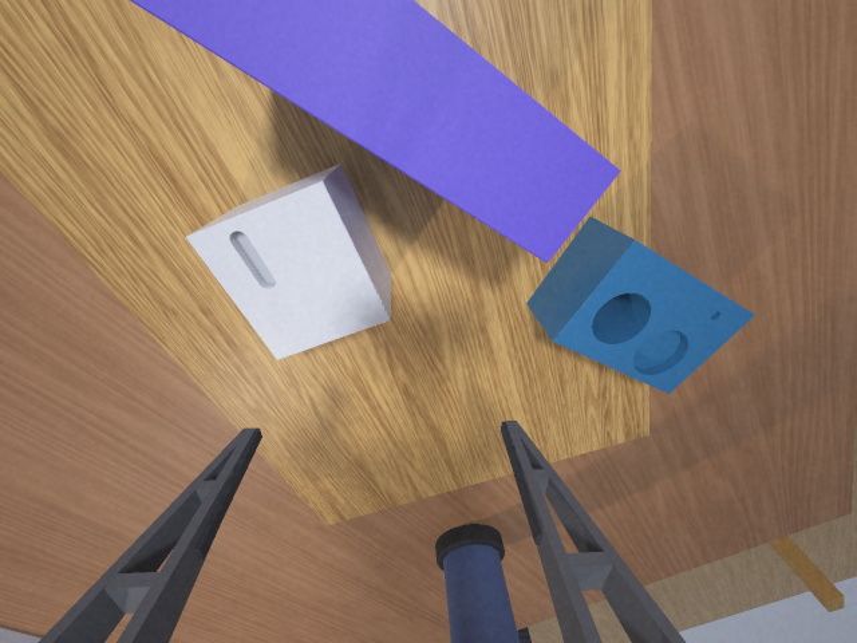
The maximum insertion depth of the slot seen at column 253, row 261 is 0.8 centimeters.
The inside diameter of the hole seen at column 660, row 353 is 3.9 centimeters.
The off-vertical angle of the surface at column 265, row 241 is 90°.
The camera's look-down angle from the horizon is 59°.
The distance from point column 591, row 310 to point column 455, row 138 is 16.5 centimeters.
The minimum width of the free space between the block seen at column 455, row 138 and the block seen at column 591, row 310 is 8.2 centimeters.
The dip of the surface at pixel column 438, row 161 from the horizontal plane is 0°.
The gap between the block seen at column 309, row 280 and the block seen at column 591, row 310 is 11.2 centimeters.
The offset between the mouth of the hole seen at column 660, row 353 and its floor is 0.8 centimeters.
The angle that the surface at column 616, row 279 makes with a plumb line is 90°.
